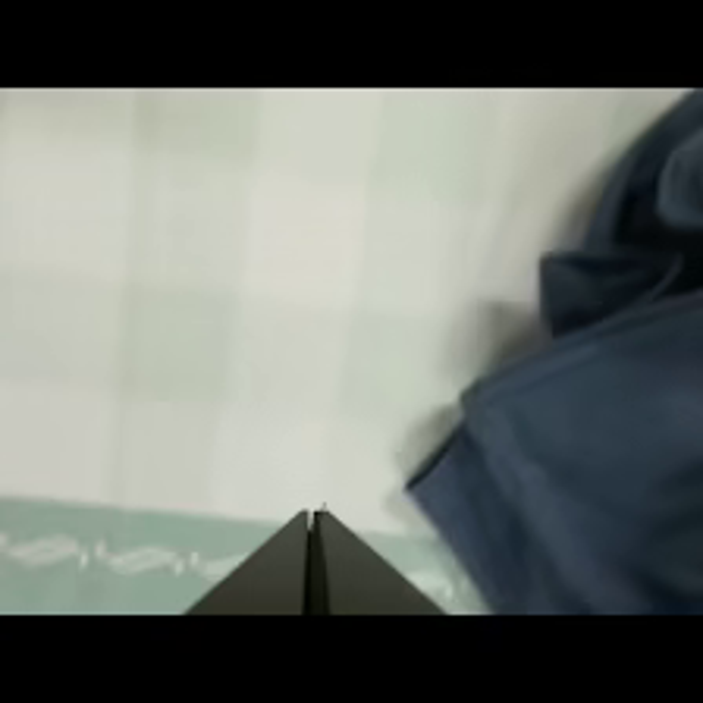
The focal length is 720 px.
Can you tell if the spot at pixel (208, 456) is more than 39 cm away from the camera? no
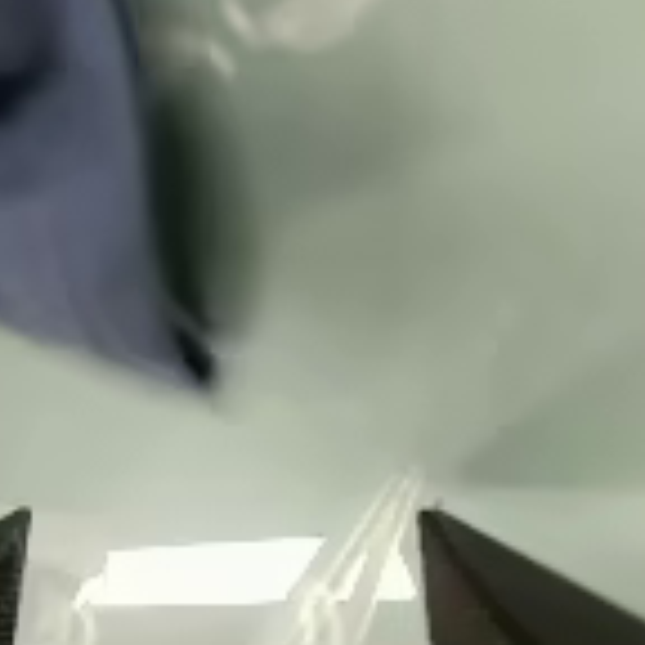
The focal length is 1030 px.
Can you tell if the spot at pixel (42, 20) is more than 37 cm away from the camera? no
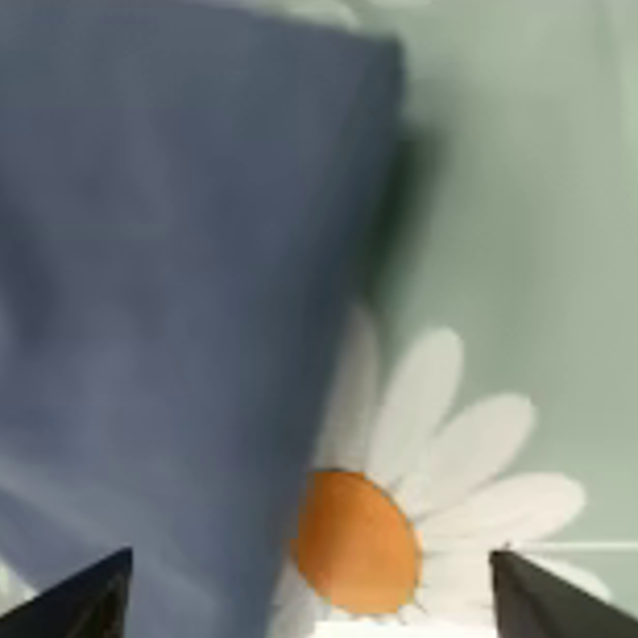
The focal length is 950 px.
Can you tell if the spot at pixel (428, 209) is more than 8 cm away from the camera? yes
